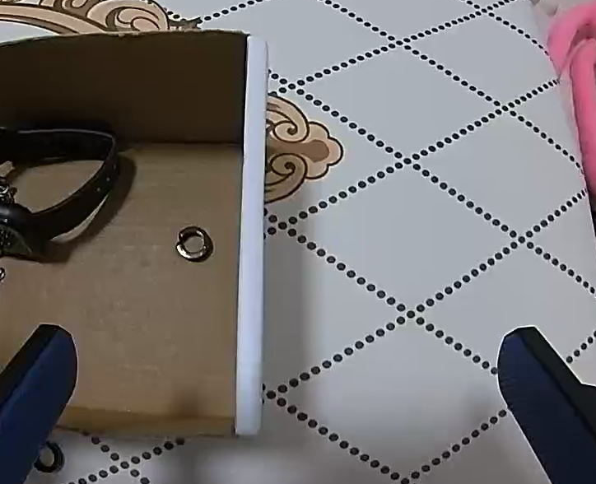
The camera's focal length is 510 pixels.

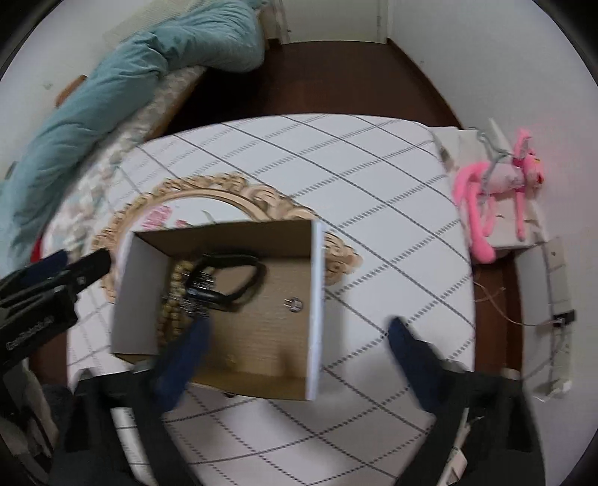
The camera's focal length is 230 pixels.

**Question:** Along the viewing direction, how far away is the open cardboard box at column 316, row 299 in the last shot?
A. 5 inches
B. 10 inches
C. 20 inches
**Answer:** A. 5 inches

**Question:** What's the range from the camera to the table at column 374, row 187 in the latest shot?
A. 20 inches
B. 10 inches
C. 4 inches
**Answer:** B. 10 inches

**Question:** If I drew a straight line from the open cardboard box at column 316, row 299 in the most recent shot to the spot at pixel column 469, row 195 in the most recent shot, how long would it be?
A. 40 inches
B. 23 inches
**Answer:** B. 23 inches

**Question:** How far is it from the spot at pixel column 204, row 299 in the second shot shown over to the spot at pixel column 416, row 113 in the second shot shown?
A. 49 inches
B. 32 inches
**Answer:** A. 49 inches

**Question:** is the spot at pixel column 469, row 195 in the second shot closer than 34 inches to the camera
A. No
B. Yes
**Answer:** B. Yes

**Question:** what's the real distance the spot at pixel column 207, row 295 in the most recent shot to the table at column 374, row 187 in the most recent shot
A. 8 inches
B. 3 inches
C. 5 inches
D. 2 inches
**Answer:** A. 8 inches

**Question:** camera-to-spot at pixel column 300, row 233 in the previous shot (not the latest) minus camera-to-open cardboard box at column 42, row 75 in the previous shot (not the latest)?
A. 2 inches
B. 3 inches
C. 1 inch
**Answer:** A. 2 inches

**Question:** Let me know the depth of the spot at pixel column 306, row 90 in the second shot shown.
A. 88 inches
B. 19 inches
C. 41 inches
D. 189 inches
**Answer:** C. 41 inches

